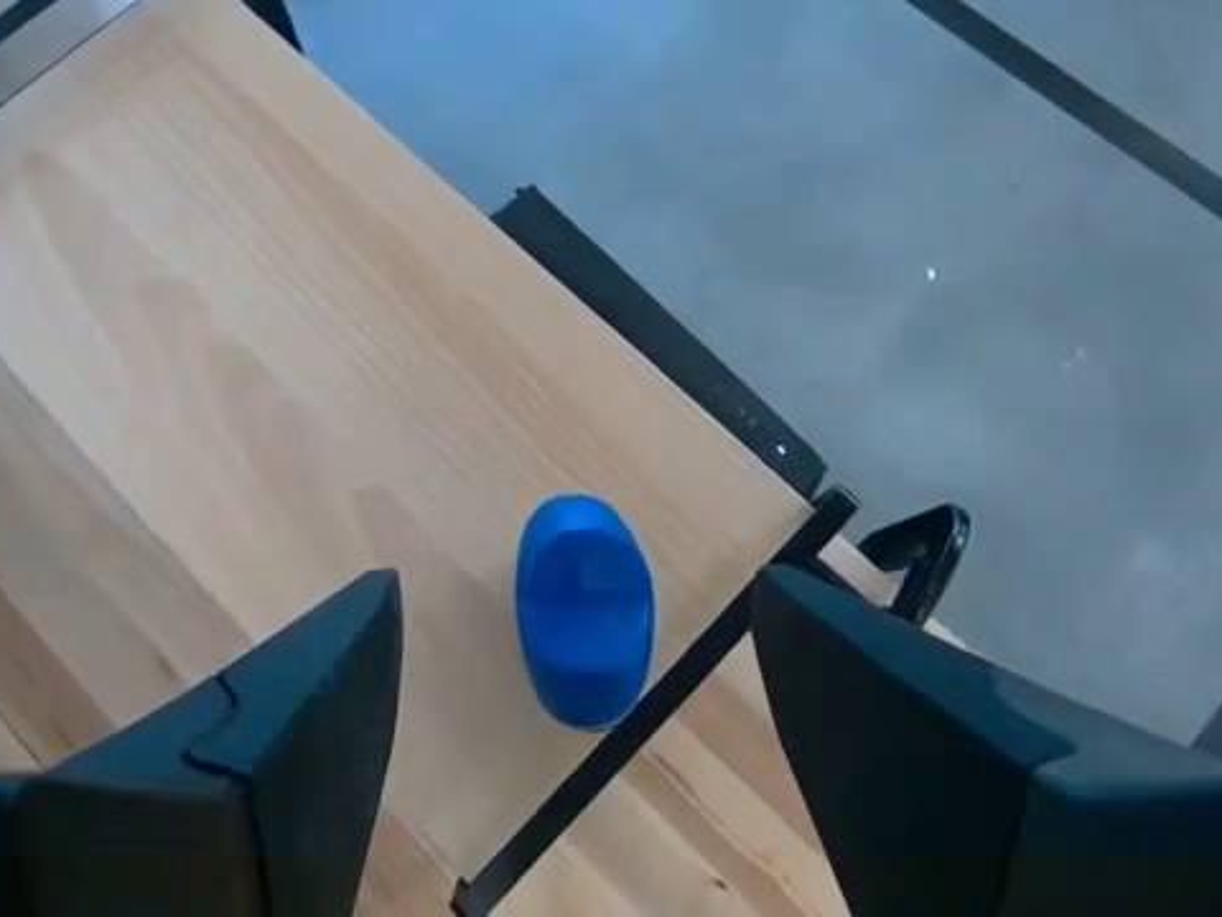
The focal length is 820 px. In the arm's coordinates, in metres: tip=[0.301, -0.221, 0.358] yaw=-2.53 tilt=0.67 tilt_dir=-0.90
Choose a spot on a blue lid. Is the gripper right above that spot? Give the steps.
Blue lid: pixel (584, 587)
Spot straight below the gripper: (568, 664)
Gap right in the picture ≈ 0.005 m
Gap up in the picture ≈ 0.021 m
Picture right, in the arm's axes = (cos(yaw), sin(yaw)) = (cos(-2.53), sin(-2.53)) = (-0.819, -0.574)
Picture up, in the arm's axes = (-sin(yaw), cos(yaw)) = (0.574, -0.819)
Move = gap right × picture right + gap up × picture up = 0.005 × (-0.819, -0.574) + 0.021 × (0.574, -0.819) = (0.008, -0.020) m
New position = tip + move = (0.301, -0.221) + (0.008, -0.020) = (0.309, -0.241) m
Length of the move = √(0.008² + (-0.020)²) = 0.022 m
Lined up (within 0.02 m)? 0.022 ≥ 0.02, so no
